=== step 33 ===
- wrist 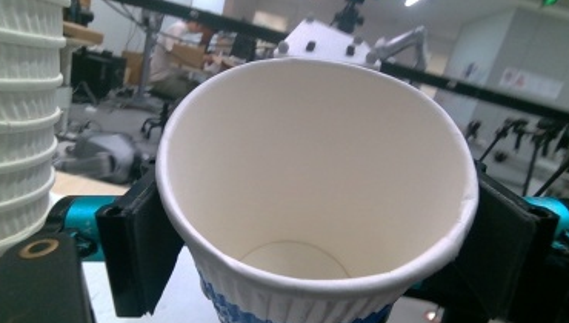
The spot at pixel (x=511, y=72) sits 3.95 m from the camera.
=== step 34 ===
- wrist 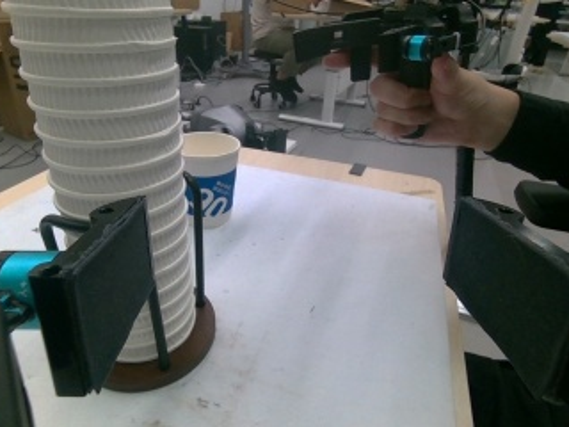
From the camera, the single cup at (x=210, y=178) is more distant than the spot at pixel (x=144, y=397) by 0.14 m.
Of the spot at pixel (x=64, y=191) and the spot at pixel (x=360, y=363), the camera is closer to the spot at pixel (x=64, y=191).
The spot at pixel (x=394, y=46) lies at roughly 0.25 m from the camera.
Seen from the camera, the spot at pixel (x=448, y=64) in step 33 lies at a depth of 4.03 m.
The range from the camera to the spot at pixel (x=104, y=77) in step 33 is 3.42 m.
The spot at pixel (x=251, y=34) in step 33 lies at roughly 1.06 m from the camera.
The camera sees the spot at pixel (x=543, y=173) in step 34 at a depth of 0.38 m.
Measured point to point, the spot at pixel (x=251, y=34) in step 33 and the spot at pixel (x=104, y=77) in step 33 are 2.99 m apart.
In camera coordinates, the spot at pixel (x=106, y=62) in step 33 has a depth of 3.41 m.
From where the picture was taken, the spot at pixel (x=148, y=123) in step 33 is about 3.14 m away.
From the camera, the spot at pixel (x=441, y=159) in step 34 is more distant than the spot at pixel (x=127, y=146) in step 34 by 2.19 m.
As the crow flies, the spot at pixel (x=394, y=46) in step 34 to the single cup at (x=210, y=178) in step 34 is 0.22 m.
